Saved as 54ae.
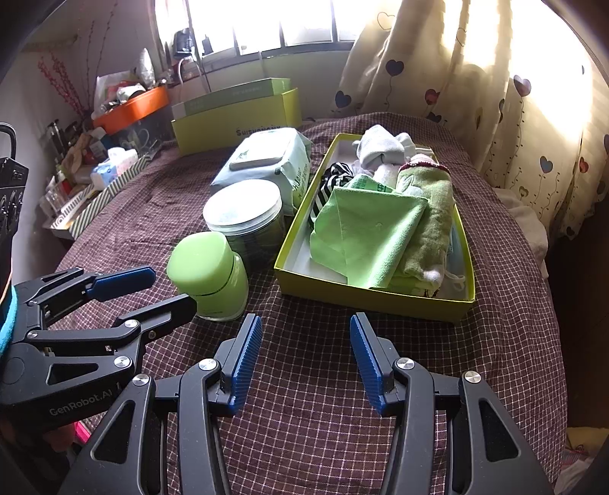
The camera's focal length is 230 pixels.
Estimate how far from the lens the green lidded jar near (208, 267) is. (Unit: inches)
Somewhere near 5.9 in.
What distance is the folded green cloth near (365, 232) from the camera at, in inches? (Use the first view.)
7.2 in, roughly.
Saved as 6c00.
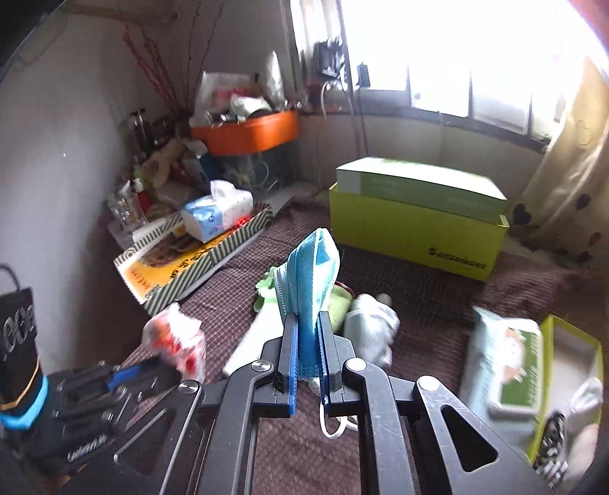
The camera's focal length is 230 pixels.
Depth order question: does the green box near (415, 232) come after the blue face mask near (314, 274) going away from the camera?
Yes
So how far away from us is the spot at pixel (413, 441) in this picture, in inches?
Maybe 2.1 in.
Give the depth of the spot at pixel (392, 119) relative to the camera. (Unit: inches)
16.7 in, roughly.
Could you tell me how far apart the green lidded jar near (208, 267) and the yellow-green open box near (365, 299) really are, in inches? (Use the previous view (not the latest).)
Estimated: 4.4 in.
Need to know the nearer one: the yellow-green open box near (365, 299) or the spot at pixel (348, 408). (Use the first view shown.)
Closer: the spot at pixel (348, 408)
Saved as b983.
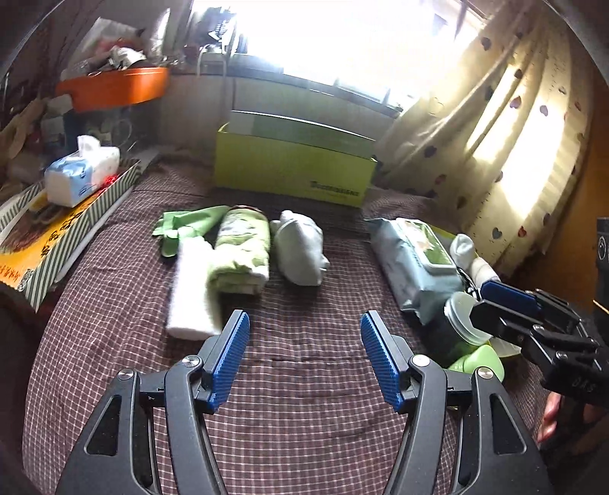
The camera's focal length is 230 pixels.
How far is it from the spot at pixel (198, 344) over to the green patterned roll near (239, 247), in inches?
approx 3.9 in
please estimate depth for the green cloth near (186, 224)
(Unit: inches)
9.8 in, roughly.
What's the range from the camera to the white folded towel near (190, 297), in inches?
The camera is 7.1 in from the white folded towel near (190, 297).
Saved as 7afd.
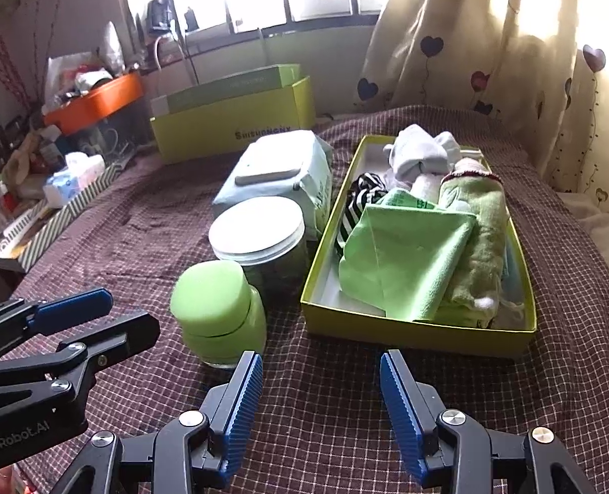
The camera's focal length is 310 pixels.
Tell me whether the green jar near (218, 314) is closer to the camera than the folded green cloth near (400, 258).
Yes
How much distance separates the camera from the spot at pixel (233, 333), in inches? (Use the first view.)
7.0 in from the camera.
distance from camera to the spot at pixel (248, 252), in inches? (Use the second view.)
I'd say 15.9 in.
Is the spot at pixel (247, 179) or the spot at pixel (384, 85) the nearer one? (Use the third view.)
I'd say the spot at pixel (247, 179).
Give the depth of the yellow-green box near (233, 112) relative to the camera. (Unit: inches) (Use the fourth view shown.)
18.0 in or so.
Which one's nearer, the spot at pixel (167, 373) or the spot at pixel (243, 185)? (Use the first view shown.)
That would be the spot at pixel (167, 373).
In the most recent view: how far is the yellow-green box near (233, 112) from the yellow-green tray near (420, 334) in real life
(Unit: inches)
I'd say 17.0 in.
